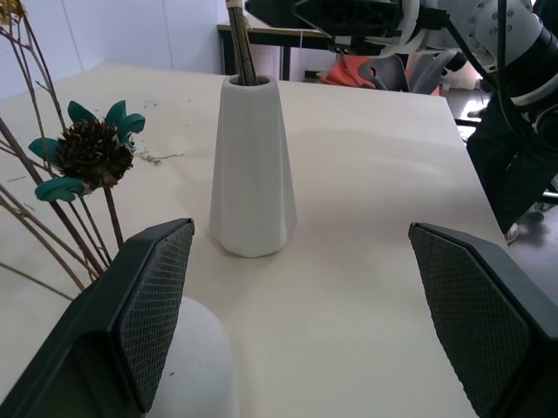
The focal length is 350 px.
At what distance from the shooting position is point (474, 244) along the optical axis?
0.077 m

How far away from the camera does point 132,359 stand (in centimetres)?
6.2

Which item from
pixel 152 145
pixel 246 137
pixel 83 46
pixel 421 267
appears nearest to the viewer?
pixel 421 267

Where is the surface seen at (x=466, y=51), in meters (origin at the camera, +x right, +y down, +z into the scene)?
(0.166, -0.140, 0.301)

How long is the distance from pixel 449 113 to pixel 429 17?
1.484ft

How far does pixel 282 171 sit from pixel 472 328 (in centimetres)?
21.4

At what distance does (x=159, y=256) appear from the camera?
0.075 m

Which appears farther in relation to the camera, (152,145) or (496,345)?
(152,145)

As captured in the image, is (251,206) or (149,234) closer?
(149,234)

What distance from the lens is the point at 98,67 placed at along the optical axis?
864 millimetres

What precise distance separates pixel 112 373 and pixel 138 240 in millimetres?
28

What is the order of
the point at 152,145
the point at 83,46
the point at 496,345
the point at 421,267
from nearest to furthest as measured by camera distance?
the point at 496,345 → the point at 421,267 → the point at 152,145 → the point at 83,46

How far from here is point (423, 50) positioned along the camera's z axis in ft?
0.999

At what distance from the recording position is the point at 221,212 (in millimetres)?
296

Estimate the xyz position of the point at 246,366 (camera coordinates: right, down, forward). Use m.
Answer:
(-0.021, 0.105, 0.231)

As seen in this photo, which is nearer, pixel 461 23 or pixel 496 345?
pixel 496 345

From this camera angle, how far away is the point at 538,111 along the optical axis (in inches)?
12.47

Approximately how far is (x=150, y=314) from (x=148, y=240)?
1.6cm

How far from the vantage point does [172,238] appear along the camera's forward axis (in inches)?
3.38

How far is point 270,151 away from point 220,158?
41 millimetres

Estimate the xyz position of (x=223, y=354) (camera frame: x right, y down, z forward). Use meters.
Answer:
(-0.024, 0.064, 0.153)

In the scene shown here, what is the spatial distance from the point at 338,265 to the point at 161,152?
309 mm

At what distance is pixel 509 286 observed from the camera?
0.210 ft
